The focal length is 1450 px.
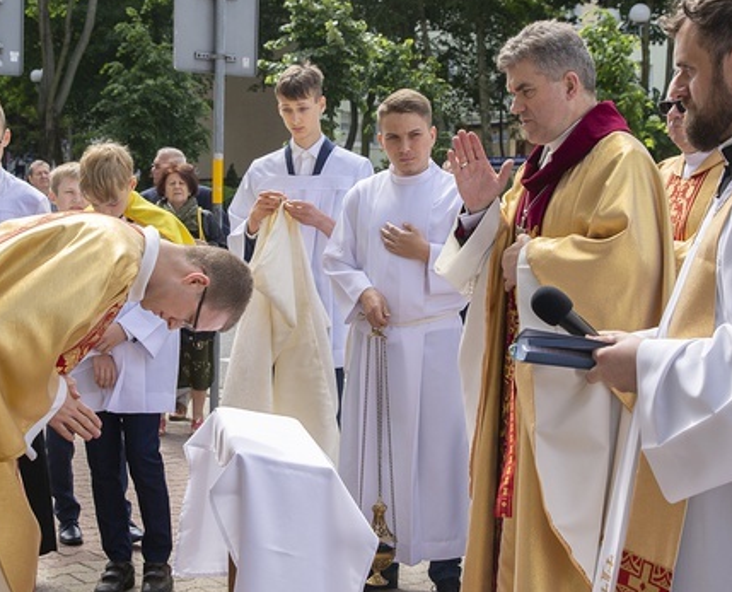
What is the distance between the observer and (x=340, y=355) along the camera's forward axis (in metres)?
7.66

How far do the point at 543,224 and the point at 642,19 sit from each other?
2392 cm

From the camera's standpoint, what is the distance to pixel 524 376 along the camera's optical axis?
4419 millimetres

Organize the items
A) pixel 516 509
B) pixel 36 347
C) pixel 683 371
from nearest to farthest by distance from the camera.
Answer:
pixel 683 371
pixel 36 347
pixel 516 509

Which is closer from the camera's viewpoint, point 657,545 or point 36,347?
point 657,545

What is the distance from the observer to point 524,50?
15.2ft

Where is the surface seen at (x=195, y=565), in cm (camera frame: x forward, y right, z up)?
(475, -56, -89)

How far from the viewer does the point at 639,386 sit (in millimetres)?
2907

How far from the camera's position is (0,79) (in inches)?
1486

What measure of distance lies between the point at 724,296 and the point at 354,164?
4.82 m

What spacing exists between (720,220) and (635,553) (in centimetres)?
72

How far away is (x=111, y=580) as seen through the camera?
6162 mm

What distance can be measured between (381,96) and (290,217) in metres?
14.5

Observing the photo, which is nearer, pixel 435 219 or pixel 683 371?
pixel 683 371

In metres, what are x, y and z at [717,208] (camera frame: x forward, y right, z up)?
(3.03, 0.73, 0.18)

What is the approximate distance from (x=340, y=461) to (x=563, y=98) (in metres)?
2.62

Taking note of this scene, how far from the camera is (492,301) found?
191 inches

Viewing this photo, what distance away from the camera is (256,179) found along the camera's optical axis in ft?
25.5

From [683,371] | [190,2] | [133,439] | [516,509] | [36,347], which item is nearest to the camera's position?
[683,371]

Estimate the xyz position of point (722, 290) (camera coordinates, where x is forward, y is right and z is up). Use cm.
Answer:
(289, 71, 1)

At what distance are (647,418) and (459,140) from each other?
6.90ft

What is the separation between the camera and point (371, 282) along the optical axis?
6555mm

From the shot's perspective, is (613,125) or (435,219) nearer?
(613,125)
